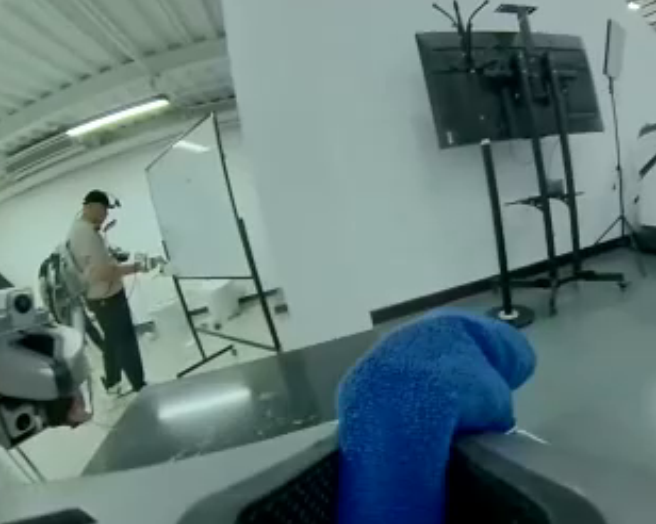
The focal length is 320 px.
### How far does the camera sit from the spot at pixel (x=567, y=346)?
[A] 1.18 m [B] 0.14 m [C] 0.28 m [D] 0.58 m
[A]

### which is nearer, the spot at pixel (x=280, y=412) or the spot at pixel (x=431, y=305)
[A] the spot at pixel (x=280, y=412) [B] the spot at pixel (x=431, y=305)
[A]

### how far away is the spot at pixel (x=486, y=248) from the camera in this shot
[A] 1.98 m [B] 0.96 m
[A]

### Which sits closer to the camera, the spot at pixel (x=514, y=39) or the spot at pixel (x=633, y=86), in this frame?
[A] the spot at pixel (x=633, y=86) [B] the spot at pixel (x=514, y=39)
[B]

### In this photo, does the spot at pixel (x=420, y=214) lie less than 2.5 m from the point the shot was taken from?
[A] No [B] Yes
[B]

